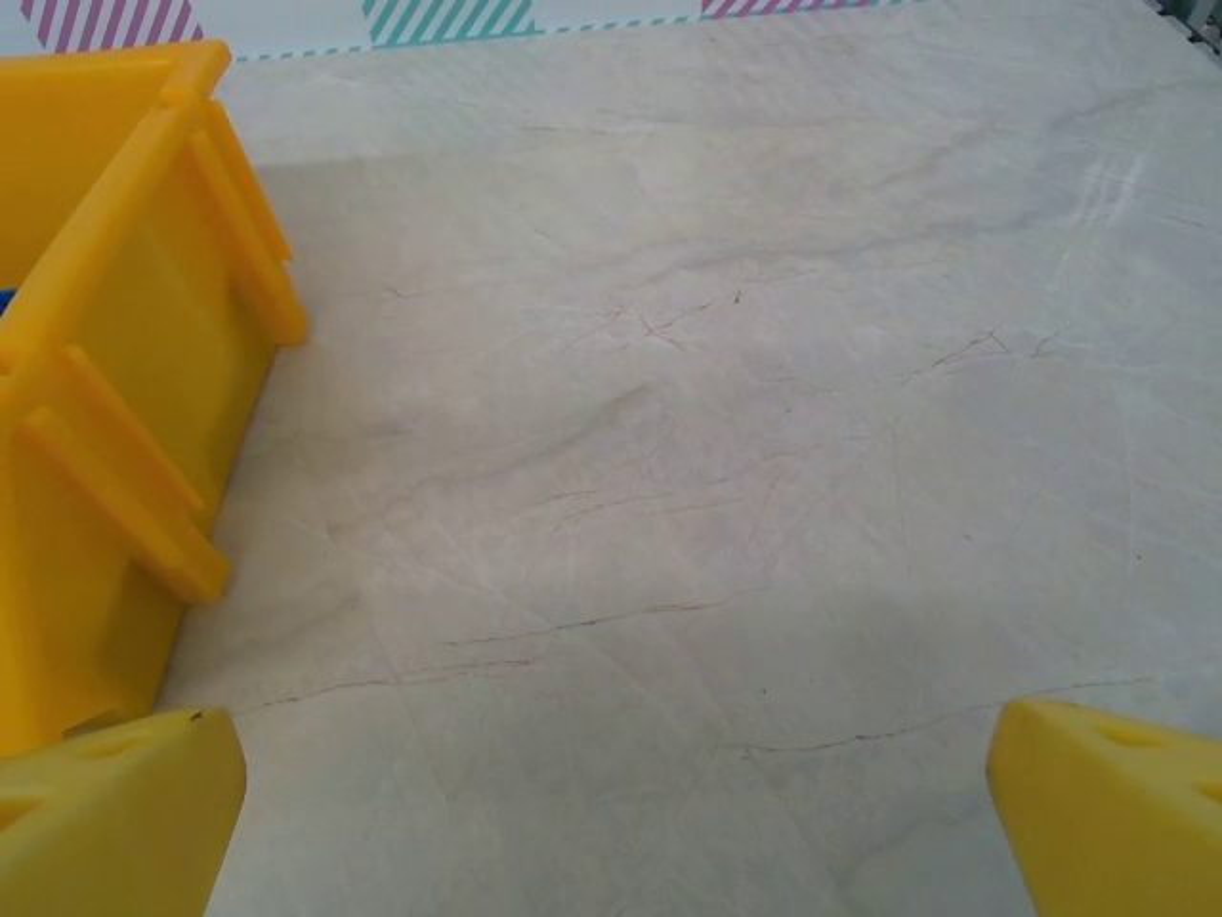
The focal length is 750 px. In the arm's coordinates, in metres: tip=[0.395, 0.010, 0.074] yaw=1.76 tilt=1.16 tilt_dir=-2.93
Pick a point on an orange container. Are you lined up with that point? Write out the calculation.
Orange container: at (105, 363)
Spot straight below the gripper: (633, 860)
Offset right in the image ≈ -0.098 m
Offset up in the image ≈ 0.076 m
Image right, in the arm's axes = (cos(yaw), sin(yaw)) = (cos(1.76), sin(1.76)) = (-0.188, 0.982)
Image up, in the arm's axes = (-sin(yaw), cos(yaw)) = (-0.982, -0.188)
Move = offset right × image right + offset up × image up = -0.098 × (-0.188, 0.982) + 0.076 × (-0.982, -0.188) = (-0.056, -0.111) m
New position = tip + move = (0.395, 0.010) + (-0.056, -0.111) = (0.339, -0.101) m
Length of the move = √((-0.056)² + (-0.111)²) = 0.124 m
Lined up (within 0.02 m)? 0.124 ≥ 0.02, so no
